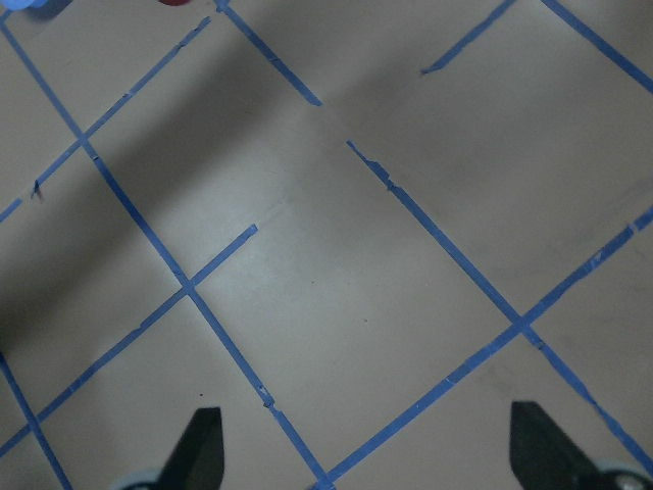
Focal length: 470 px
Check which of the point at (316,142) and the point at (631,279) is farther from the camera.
point at (316,142)
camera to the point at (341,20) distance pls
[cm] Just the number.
52.7
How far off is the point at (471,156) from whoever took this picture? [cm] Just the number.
47.2
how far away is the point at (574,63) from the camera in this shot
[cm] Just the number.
46.2
